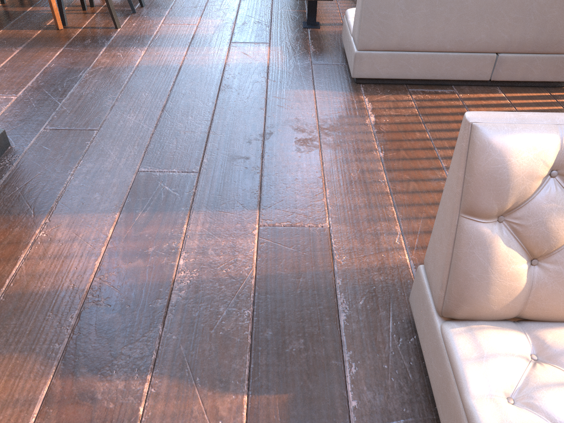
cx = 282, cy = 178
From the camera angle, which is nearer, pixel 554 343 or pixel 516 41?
pixel 554 343

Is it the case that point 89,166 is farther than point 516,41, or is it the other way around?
point 516,41

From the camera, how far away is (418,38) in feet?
10.4

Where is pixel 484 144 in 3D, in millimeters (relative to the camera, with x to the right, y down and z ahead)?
(521, -89, 1250)

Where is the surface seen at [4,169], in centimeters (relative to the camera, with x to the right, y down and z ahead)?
(-143, -4, 251)

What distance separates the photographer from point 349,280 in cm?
196

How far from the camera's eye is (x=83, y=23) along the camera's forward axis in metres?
4.26

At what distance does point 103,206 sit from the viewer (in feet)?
7.51

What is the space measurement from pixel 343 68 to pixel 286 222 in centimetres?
176

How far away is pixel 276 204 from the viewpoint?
91.5 inches

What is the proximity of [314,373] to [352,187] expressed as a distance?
3.44 ft

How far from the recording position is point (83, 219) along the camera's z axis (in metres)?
2.21

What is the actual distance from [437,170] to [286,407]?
1.52 m

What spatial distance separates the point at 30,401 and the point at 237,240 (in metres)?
0.95

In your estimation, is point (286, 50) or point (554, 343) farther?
point (286, 50)

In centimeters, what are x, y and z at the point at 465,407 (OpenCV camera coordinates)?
(48, 59, 127)

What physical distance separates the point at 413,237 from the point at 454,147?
2.75 feet

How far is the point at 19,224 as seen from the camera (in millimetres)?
2178

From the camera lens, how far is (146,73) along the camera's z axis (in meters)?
3.47

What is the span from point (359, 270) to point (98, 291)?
1036 mm

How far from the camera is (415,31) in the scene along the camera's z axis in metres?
3.15

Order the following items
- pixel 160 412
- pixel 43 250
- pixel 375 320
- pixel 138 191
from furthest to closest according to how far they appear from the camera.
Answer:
1. pixel 138 191
2. pixel 43 250
3. pixel 375 320
4. pixel 160 412

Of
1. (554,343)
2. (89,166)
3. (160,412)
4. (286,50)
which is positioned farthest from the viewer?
(286,50)
